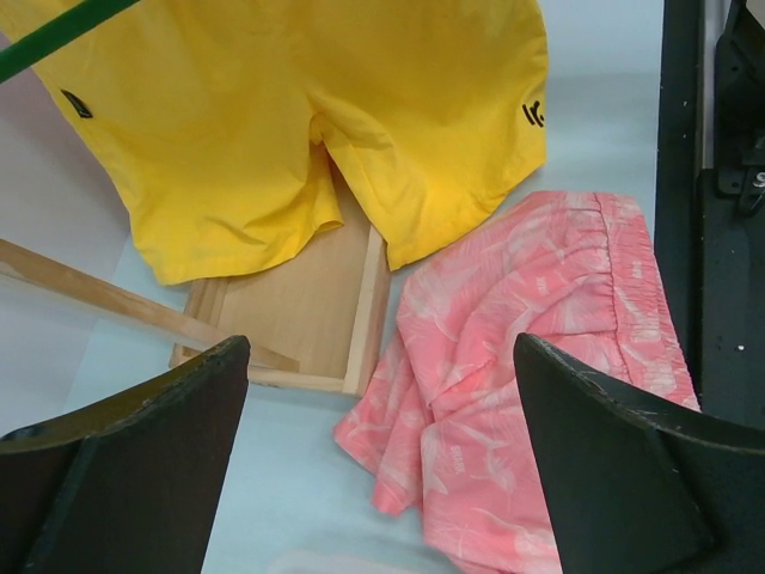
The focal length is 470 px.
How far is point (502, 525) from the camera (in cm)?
39.8
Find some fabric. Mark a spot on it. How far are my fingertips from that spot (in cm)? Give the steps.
Where the fingertips would meet: at (380, 346), depth ≈ 14.9 cm
Fabric: at (221, 104), depth ≈ 50.1 cm
Ahead = object depth - fingertip depth = 50.1 - 14.9 = 35.2 cm
Right of the fingertips ≈ -17.6 cm
Down from the fingertips ≈ -21.8 cm
Distance = √(ahead² + right² + down²) = √(35.2² + (-17.6)² + (-21.8)²) = 45.0 cm
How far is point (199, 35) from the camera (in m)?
0.43
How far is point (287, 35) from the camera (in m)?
0.45
